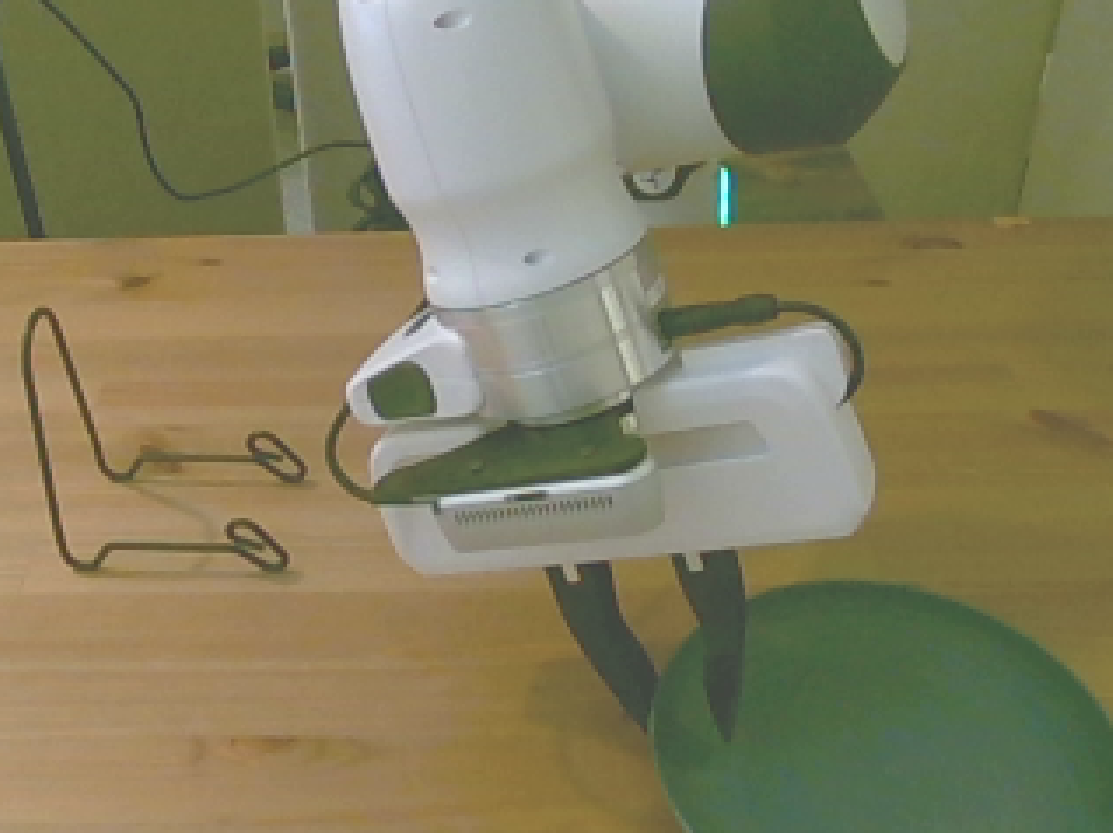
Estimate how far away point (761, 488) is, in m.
0.505
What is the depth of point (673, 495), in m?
0.521
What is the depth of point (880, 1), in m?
0.482
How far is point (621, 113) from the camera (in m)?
0.521
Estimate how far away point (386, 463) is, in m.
0.563
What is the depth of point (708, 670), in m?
0.560
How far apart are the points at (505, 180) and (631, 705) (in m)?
0.249
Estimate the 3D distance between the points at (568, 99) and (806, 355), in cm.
12.5
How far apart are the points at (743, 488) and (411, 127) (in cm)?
18.1
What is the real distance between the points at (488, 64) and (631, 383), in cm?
12.7
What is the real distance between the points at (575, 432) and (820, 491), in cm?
9.1
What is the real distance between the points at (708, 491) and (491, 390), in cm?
9.1
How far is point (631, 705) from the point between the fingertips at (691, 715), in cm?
2.7
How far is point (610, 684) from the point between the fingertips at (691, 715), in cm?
3.9
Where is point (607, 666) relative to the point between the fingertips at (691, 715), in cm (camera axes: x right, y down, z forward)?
-3.7, -2.3, -0.8
